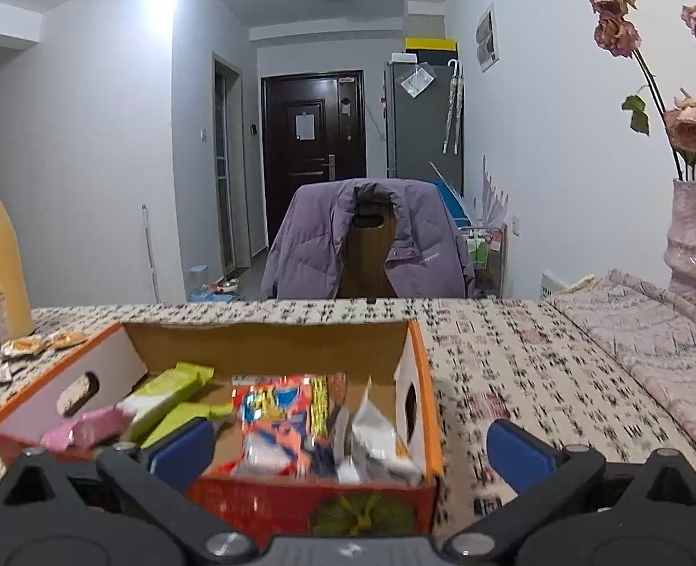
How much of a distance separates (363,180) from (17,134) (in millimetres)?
3150

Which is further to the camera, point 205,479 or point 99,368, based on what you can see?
point 99,368

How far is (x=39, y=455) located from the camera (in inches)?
2.63

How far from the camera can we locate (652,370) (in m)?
0.37

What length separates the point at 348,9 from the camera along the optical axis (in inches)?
143.59

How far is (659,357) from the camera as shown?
41.4 centimetres

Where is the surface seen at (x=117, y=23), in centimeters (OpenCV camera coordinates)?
(-165.9, -193.2, 226.6)

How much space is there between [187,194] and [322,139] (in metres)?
2.20

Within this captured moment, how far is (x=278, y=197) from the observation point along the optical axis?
4.76 metres

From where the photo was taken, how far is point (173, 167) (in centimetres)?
257.8

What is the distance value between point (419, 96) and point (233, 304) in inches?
103.16

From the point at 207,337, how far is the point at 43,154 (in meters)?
3.24

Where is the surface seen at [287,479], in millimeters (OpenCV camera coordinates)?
(-30, 97, 189)

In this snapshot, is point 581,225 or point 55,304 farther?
point 55,304

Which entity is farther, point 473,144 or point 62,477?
point 473,144

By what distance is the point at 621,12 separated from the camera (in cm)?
40.1

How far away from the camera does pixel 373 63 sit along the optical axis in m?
4.28
